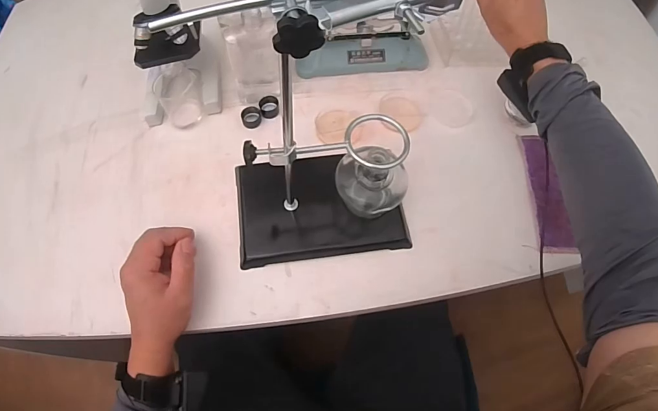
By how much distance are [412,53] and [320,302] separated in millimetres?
375

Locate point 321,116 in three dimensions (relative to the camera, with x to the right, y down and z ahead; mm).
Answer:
(-9, -117, 512)

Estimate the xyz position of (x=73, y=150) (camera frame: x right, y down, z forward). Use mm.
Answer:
(-384, -84, 505)

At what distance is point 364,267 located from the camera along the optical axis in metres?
0.446

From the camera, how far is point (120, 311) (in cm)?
41.5

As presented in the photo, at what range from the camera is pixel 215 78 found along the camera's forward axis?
1.711 ft

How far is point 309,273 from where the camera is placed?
44.4cm

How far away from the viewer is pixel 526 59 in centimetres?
36.3

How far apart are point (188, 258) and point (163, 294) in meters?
0.052

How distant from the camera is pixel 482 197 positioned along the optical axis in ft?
1.580

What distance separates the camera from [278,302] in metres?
0.430

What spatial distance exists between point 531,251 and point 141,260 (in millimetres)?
458

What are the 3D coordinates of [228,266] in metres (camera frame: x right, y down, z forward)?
(-0.114, 0.069, 0.440)

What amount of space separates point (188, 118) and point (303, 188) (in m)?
0.188

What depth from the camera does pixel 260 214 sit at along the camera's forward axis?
559 mm

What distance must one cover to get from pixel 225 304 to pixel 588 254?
378 mm

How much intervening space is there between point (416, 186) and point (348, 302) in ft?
0.538

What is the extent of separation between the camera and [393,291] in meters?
0.439
